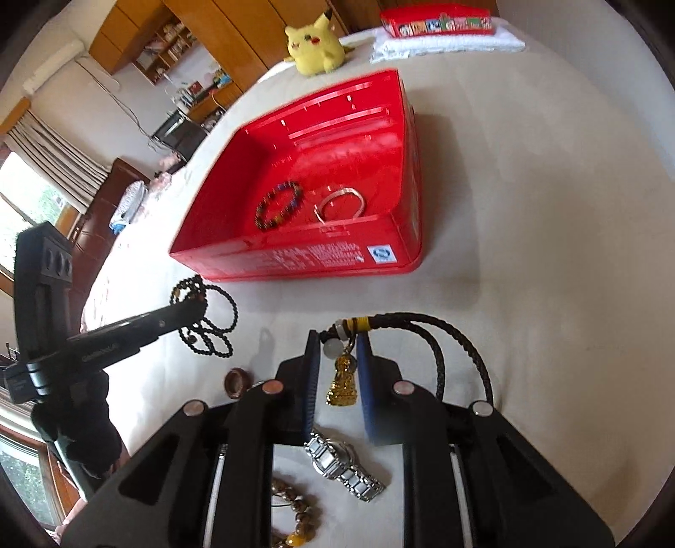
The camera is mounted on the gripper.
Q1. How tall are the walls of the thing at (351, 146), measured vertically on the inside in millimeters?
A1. ~65 millimetres

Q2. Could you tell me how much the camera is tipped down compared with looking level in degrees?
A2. ~53°

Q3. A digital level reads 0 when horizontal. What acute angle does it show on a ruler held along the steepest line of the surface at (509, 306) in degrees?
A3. ~0°

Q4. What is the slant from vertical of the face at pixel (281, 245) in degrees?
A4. ~1°

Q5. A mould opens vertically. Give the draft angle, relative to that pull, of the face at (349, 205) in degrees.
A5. ~89°

